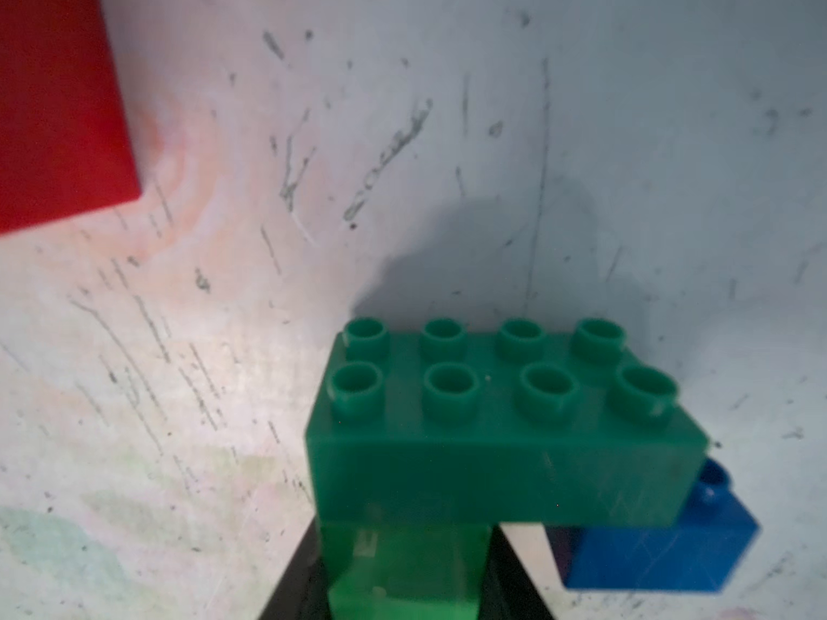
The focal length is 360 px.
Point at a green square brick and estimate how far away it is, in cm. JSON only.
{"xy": [521, 422], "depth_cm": 6.1}
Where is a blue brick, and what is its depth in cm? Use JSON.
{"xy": [687, 555], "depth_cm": 7.5}
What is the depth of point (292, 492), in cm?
11.3
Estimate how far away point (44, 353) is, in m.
0.094
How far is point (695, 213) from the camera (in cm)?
8.0
